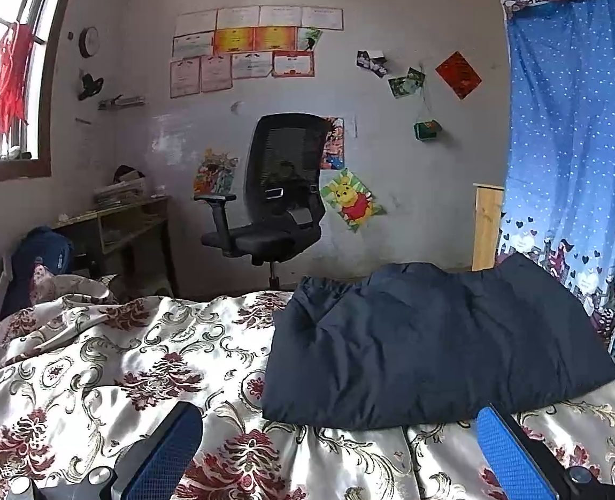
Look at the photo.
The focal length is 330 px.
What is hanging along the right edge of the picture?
A curtain
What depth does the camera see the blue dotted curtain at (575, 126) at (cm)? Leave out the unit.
80
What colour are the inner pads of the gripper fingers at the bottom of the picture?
Blue
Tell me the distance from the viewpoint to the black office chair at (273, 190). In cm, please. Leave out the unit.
134
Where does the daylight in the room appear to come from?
The window on the left
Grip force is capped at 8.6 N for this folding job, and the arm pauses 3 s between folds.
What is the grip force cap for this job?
8.6 N
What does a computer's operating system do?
It manages the hardware and lets other programs run.
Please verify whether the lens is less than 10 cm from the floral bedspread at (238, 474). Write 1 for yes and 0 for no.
0
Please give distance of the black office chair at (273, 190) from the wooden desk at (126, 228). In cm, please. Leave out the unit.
70
